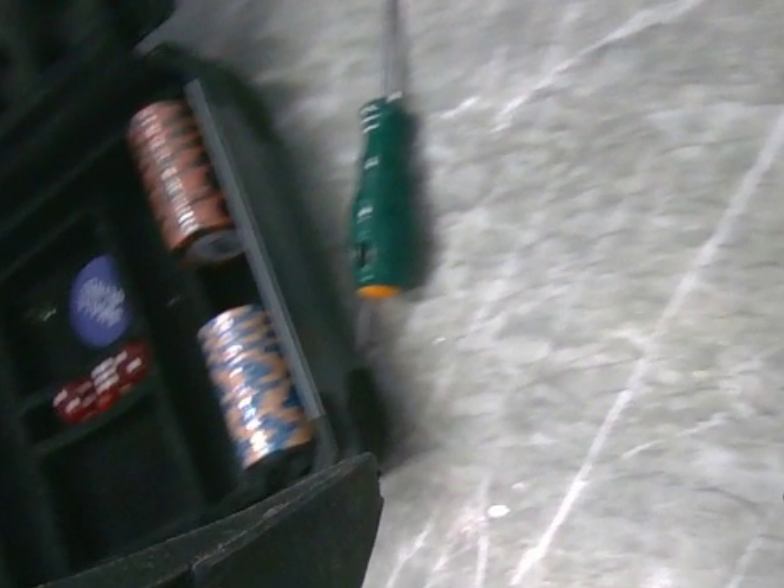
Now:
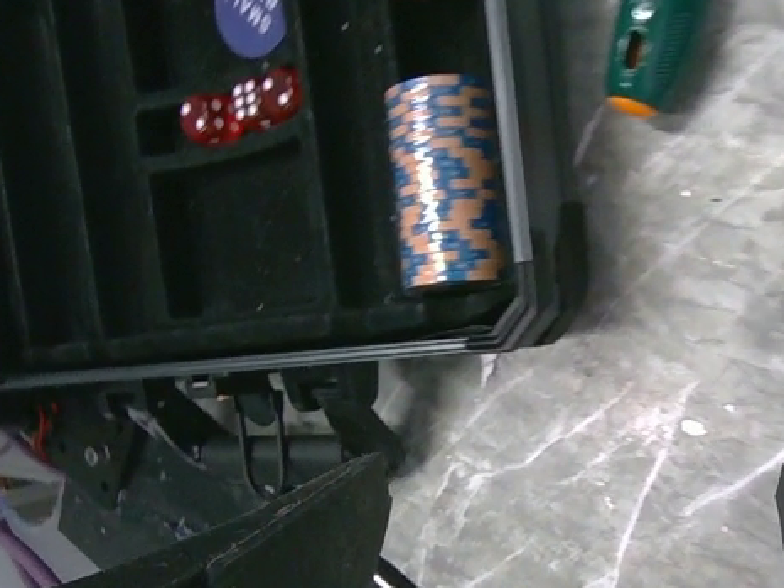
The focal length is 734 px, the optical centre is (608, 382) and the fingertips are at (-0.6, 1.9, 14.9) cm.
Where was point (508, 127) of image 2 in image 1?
[284, 328]
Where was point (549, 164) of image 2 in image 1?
[330, 347]
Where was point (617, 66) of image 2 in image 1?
[357, 267]
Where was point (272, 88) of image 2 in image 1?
[125, 359]
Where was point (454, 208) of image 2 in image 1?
[265, 397]
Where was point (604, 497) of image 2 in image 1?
out of view
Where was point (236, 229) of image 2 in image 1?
[118, 481]
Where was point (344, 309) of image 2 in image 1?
[209, 506]
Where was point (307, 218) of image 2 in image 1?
[169, 450]
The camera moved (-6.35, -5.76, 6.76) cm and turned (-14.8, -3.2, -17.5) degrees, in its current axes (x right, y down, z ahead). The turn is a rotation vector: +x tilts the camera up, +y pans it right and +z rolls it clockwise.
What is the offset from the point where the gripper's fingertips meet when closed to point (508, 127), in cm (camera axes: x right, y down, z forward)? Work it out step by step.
Same point in image 1: (284, 328)
Lens distortion: small
With the camera's turn undone = (284, 328) rotated by (14.8, 3.2, 17.5) degrees = (373, 39)
Parallax in x = 373 − 508 = -135 px
Pixels from centre = 373 − 608 = -235 px
Depth = (focal length × move right − pixels from centre × move ahead) ÷ parallax = (734 × (-6.35) − (-235) × 6.76) ÷ (-135) = (-4660.9 − (-1588.6)) ÷ (-135) = -3072.3 ÷ (-135) = 22.8 cm
Right of the camera = (x − centre x) × depth ÷ focal length = (508 − 608) × 22.8 ÷ 734 = -3.1 cm
Down from the camera = (y − centre y) × depth ÷ focal length = (127 − 382) × 22.8 ÷ 734 = -7.9 cm
Offset = (right, down, depth) − fingertips = (-3.1, -7.9, 22.8) − (-0.6, 1.9, 14.9) = (-2.5, -9.8, 7.9) cm
Between the fingers? no
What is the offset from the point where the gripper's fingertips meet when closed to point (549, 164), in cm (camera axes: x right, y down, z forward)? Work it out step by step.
Same point in image 1: (330, 347)
Lens distortion: small
With the camera's turn undone = (330, 347) rotated by (14.8, 3.2, 17.5) degrees = (414, 74)
Parallax in x = 414 − 549 = -135 px
Pixels from centre = 414 − 608 = -194 px
Depth = (focal length × move right − pixels from centre × move ahead) ÷ parallax = (734 × (-6.35) − (-194) × 6.76) ÷ (-135) = (-4660.9 − (-1311.44)) ÷ (-135) = -3349.46 ÷ (-135) = 24.8 cm
Right of the camera = (x − centre x) × depth ÷ focal length = (549 − 608) × 24.8 ÷ 734 = -2.0 cm
Down from the camera = (y − centre y) × depth ÷ focal length = (164 − 382) × 24.8 ÷ 734 = -7.4 cm
Offset = (right, down, depth) − fingertips = (-2.0, -7.4, 24.8) − (-0.6, 1.9, 14.9) = (-1.4, -9.3, 9.9) cm
Between the fingers? no
